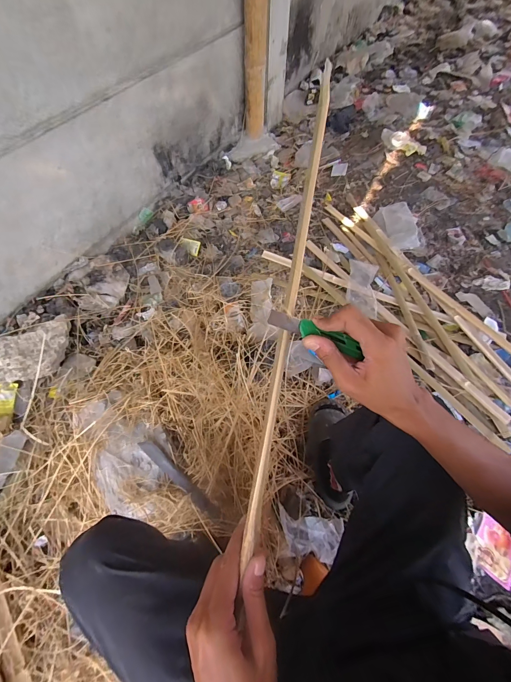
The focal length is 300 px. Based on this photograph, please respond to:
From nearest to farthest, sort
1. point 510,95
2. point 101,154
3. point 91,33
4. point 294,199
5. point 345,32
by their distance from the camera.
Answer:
point 91,33 → point 101,154 → point 294,199 → point 510,95 → point 345,32

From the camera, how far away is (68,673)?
60.1 centimetres

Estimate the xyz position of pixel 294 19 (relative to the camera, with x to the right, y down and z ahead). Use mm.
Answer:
(185, -1534, 1423)

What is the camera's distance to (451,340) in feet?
3.24

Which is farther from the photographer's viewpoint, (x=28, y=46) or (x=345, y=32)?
(x=345, y=32)

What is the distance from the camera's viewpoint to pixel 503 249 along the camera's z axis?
113.4cm

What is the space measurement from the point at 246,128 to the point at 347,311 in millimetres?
1631

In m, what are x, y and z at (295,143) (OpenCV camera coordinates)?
(0.206, -1.022, 1.542)

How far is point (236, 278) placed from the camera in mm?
1141

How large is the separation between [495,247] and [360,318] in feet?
4.11

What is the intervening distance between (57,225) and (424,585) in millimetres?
1279

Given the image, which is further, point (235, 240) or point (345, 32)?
point (345, 32)

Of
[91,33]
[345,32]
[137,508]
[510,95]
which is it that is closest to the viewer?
[137,508]

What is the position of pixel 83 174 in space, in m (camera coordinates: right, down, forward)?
(-0.570, -0.548, 0.983)

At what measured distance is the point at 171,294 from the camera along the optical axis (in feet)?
3.63

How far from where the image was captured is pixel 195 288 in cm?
113.5

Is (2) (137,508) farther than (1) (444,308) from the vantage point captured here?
No

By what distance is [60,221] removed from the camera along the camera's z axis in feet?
3.24

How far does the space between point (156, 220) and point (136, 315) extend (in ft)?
1.51

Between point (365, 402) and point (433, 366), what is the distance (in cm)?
79.1

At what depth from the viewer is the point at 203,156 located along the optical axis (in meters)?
1.39

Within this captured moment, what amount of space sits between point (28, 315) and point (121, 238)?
448 millimetres

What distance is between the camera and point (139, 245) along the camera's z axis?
1219mm
